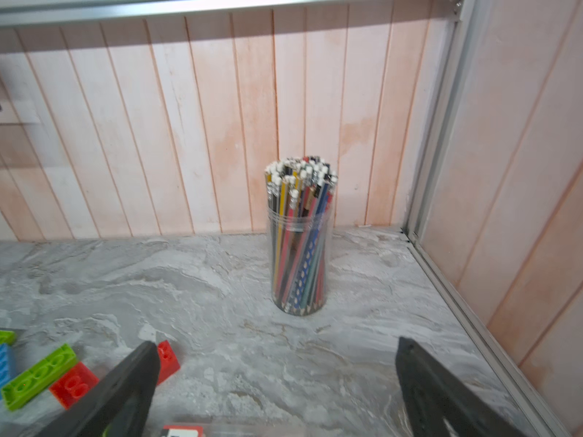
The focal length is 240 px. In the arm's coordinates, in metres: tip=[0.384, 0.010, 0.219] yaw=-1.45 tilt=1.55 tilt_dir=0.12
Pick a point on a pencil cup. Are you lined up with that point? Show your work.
Pencil cup: at (300, 243)
Where the gripper would land if lowered vertically: below the image
Gap right in the image ≈ 0.028 m
Gap up in the image ≈ 0.179 m
Image right, in the arm's axes = (cos(yaw), sin(yaw)) = (cos(-1.45), sin(-1.45)) = (0.121, -0.993)
Image up, in the arm's axes = (-sin(yaw), cos(yaw)) = (0.993, 0.121)
Move = gap right × image right + gap up × image up = 0.028 × (0.121, -0.993) + 0.179 × (0.993, 0.121) = (0.181, -0.006) m
Target = tip + move = (0.384, 0.010) + (0.181, -0.006) = (0.565, 0.004) m
Length of the move = √(0.181² + (-0.006)²) = 0.181 m
Lined up (within 0.02 m)? 0.181 ≥ 0.02, so no
